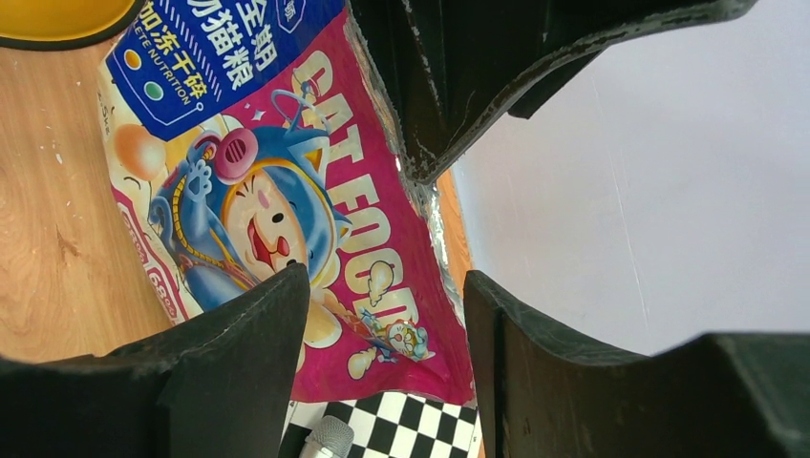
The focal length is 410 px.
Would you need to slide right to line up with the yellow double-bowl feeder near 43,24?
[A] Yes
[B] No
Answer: [B] No
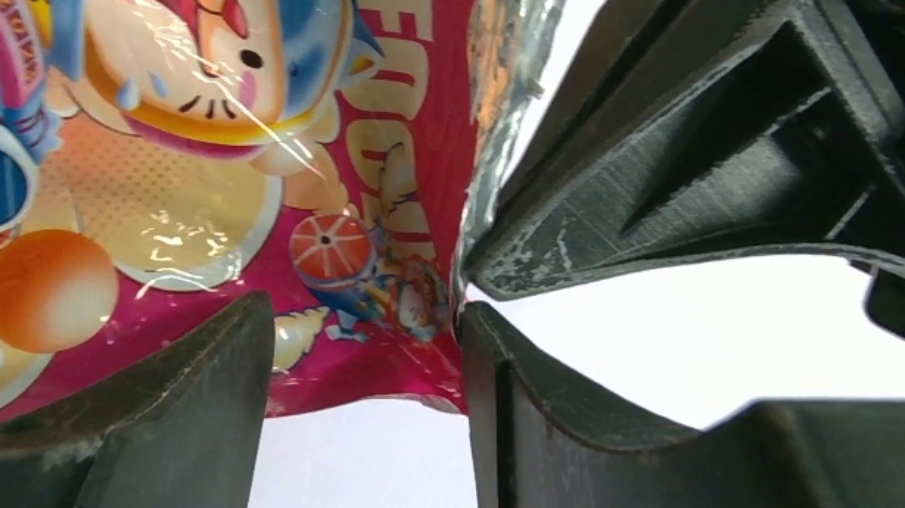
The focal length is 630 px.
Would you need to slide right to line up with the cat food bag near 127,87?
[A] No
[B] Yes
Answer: [A] No
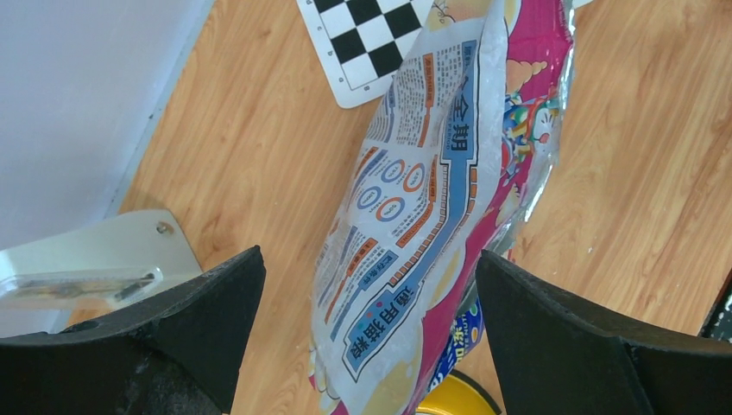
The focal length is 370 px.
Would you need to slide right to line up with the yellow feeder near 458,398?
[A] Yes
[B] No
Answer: [A] Yes
